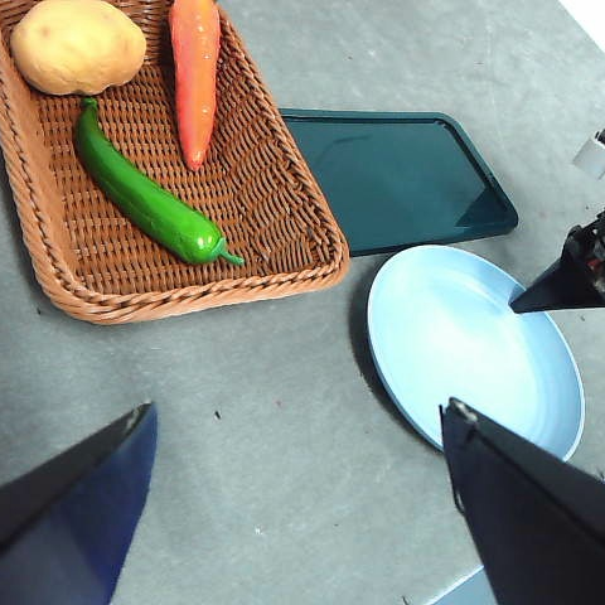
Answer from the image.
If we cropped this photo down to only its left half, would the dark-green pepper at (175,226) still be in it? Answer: yes
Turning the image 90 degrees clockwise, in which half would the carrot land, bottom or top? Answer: top
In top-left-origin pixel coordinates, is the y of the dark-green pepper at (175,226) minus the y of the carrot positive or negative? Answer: positive
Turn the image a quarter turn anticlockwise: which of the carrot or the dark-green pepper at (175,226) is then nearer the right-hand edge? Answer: the dark-green pepper
